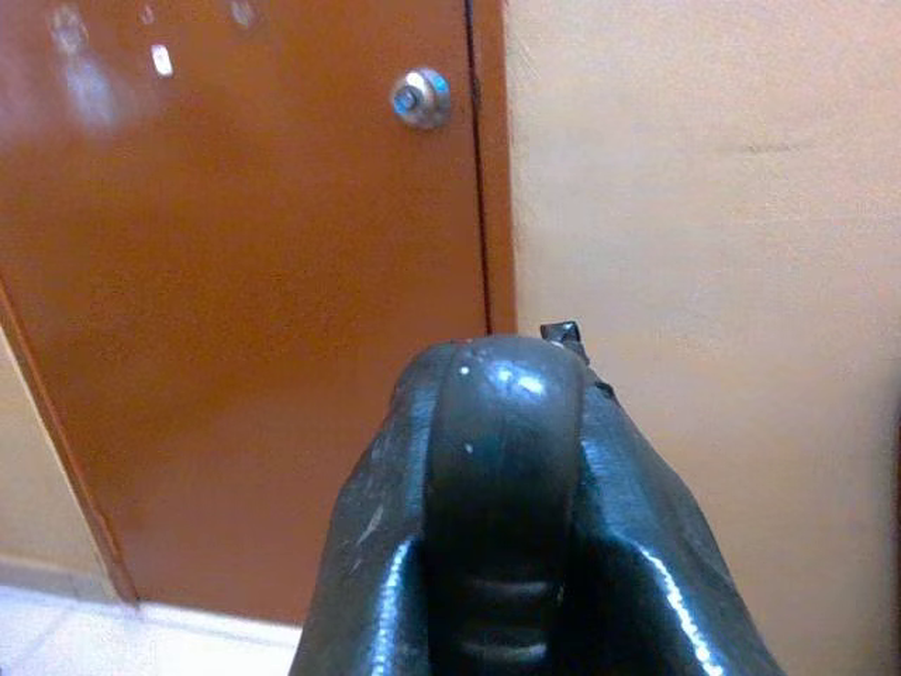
how wide the knob is, in centimetres? A rough figure will do.
=> Approximately 6 centimetres.
